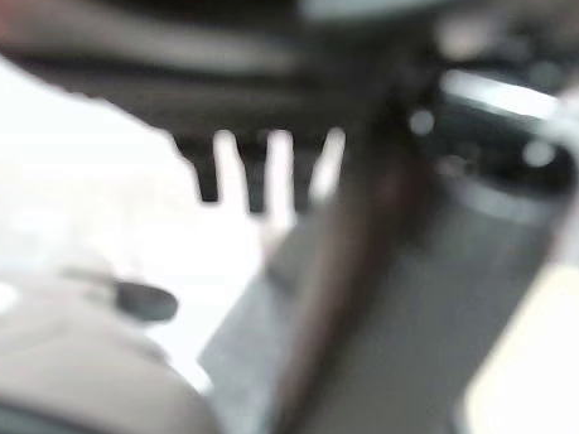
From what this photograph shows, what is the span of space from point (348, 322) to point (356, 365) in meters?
0.01

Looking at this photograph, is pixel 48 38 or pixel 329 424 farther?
pixel 329 424

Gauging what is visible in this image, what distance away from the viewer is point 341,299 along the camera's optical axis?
0.07 meters

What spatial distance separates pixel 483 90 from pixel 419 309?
0.108ft

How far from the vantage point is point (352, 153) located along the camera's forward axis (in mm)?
71

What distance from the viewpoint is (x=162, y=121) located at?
0.233ft

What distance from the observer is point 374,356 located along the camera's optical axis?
7.2 cm

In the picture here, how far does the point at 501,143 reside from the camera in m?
0.05

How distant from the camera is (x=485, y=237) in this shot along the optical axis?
50 millimetres

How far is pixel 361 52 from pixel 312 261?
0.173ft

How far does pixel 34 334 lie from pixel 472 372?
0.08 m

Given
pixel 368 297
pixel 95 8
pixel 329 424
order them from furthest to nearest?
pixel 329 424, pixel 368 297, pixel 95 8

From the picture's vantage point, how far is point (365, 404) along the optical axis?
0.08m

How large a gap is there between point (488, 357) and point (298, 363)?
1.64 inches

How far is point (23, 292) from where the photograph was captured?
0.18m

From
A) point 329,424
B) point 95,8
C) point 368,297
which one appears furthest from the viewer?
point 329,424

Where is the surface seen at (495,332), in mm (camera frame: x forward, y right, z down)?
(63, 34, 19)

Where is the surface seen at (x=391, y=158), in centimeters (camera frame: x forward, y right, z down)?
(5.8, 1.5, -0.9)

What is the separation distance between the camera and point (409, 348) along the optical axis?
2.66 inches

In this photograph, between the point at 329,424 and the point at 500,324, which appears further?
the point at 329,424

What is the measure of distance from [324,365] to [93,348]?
0.04 metres

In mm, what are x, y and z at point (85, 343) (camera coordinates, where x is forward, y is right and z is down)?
(62, -34, 21)

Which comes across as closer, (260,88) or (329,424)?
(260,88)
